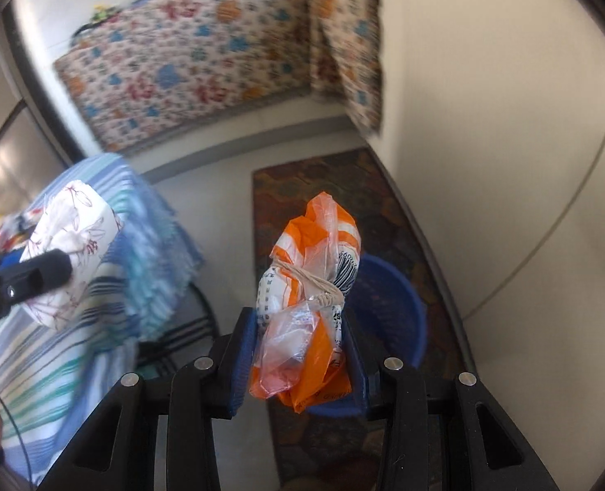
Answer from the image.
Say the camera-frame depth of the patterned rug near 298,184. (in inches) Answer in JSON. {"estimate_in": 35.2}
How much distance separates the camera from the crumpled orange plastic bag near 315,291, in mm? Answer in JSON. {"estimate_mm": 123}
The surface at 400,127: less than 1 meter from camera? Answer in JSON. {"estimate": true}
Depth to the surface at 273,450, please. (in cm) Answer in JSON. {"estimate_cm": 45.8}
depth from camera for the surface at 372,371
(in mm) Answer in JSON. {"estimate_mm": 76}
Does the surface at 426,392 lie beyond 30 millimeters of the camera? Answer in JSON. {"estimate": true}
